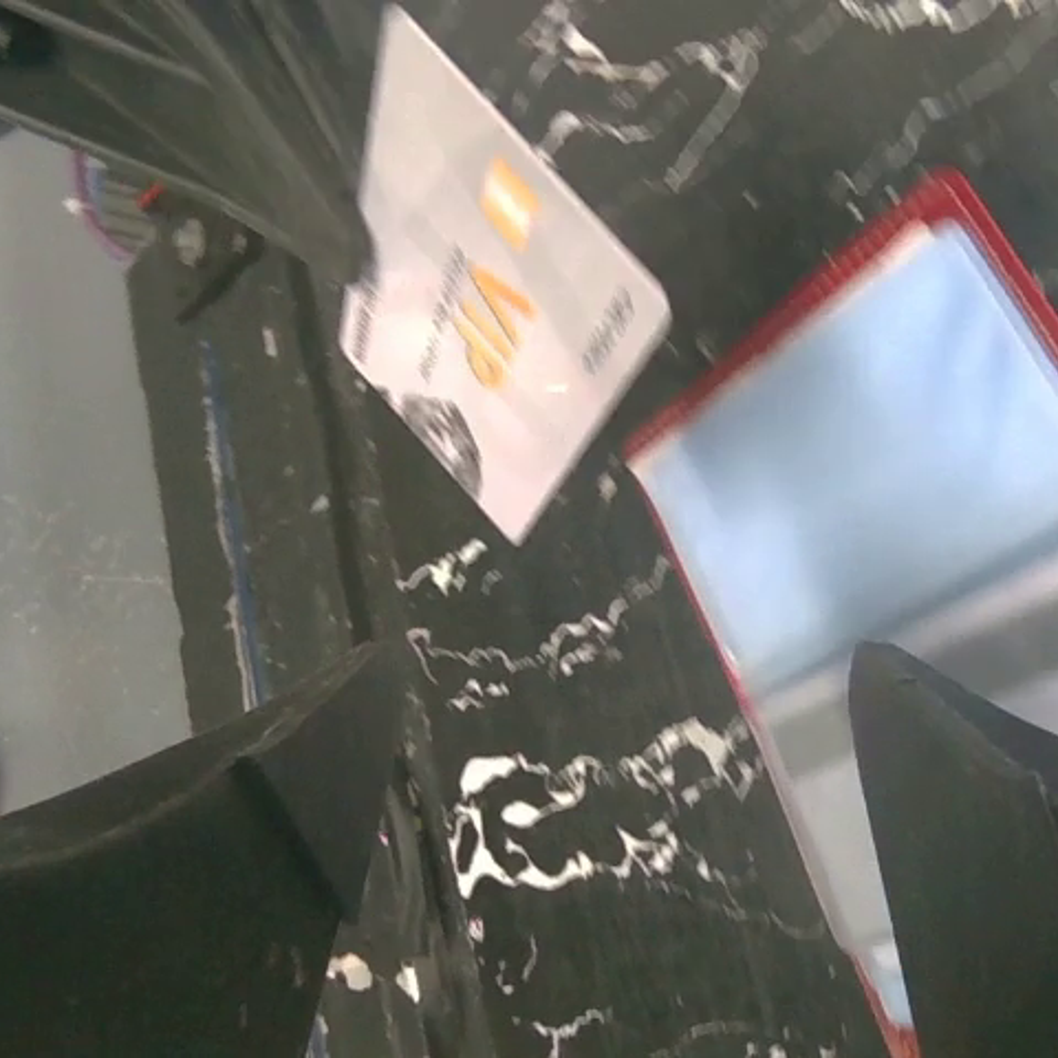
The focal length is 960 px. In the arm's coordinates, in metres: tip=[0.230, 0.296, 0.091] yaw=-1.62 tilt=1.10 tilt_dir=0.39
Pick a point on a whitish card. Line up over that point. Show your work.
Whitish card: at (508, 307)
Going straight down, the gripper lands at: (837, 644)
Error right in the picture ~ -0.009 m
Error up in the picture ~ 0.054 m
Picture right, in the arm's axes = (cos(yaw), sin(yaw)) = (cos(-1.62), sin(-1.62)) = (-0.049, -0.999)
Picture up, in the arm's axes = (-sin(yaw), cos(yaw)) = (0.999, -0.049)
Move = error right * picture right + error up * picture up = -0.009 * (-0.049, -0.999) + 0.054 * (0.999, -0.049) = (0.054, 0.006) m
Goal = tip + move = (0.230, 0.296) + (0.054, 0.006) = (0.284, 0.302) m
Length of the move = sqrt(0.054**2 + 0.006**2) = 0.054 m
Lined up already (within 0.02 m)? 0.054 >= 0.02, so no
